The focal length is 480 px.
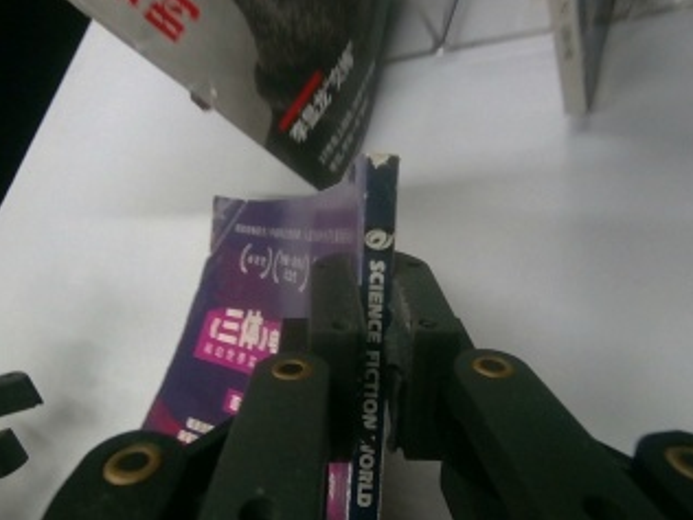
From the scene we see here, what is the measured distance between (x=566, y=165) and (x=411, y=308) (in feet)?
0.412

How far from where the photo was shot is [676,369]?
141 millimetres

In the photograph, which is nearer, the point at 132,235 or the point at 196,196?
the point at 196,196

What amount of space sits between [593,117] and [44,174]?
0.504 meters

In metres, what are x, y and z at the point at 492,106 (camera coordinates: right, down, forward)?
(0.062, -0.066, 0.206)

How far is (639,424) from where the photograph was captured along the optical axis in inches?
5.57

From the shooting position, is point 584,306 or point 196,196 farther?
point 196,196

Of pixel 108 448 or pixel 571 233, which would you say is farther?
pixel 571 233

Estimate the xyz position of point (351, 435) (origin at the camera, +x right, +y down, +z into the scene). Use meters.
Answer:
(0.001, 0.029, 0.080)

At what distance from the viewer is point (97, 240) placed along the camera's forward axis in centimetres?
36.6

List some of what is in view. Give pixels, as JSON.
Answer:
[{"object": "cover", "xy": [257, 325]}]

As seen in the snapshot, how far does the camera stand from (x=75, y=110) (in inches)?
19.40

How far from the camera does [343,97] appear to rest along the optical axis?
22.1 centimetres

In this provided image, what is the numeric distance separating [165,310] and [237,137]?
0.121 meters

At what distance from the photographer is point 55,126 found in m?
0.510

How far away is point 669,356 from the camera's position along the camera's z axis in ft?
0.470

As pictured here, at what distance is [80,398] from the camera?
30.1 cm
